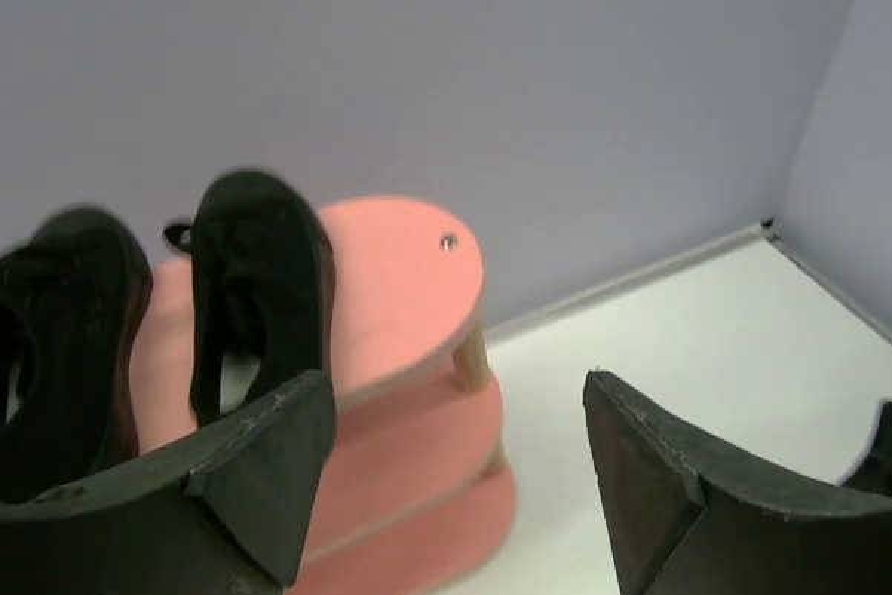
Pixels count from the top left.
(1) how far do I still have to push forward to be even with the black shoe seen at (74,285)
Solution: 0.137 m
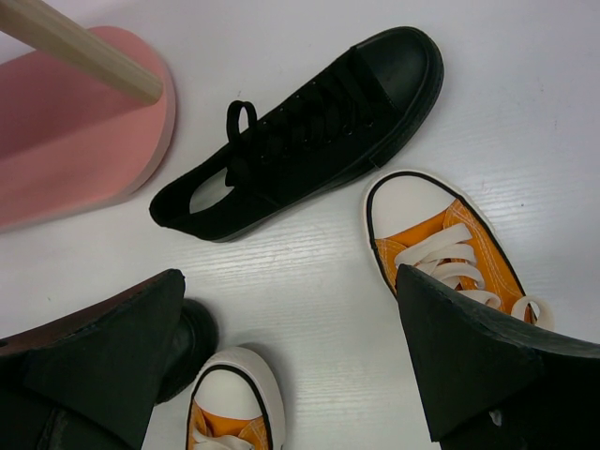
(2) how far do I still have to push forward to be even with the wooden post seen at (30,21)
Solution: 0.164 m
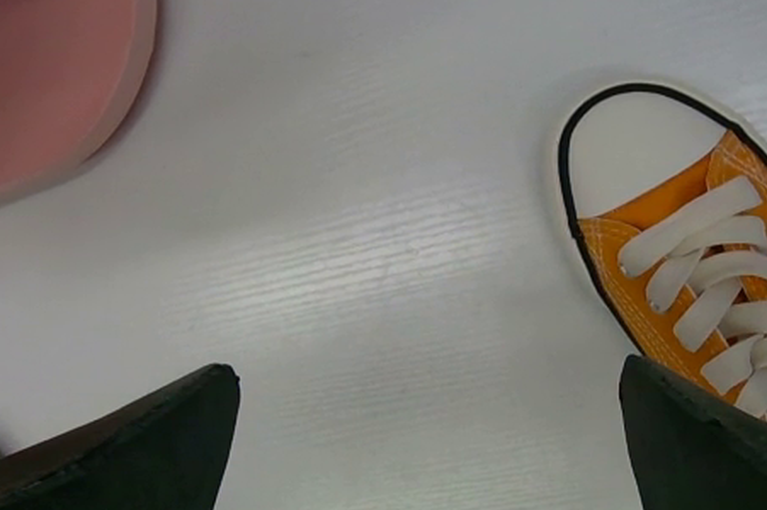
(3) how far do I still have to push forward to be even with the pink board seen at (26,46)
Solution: 0.217 m
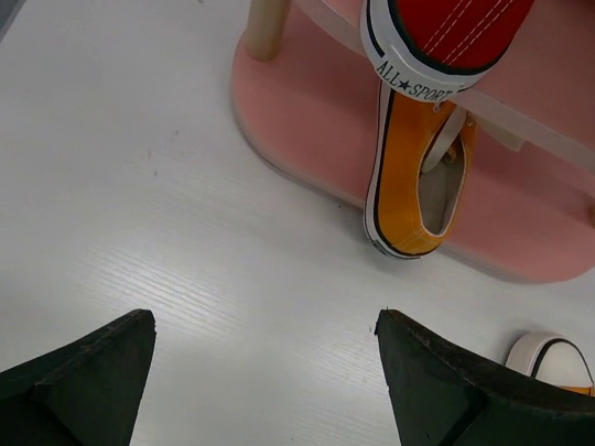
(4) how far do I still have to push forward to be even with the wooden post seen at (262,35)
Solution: 0.277 m
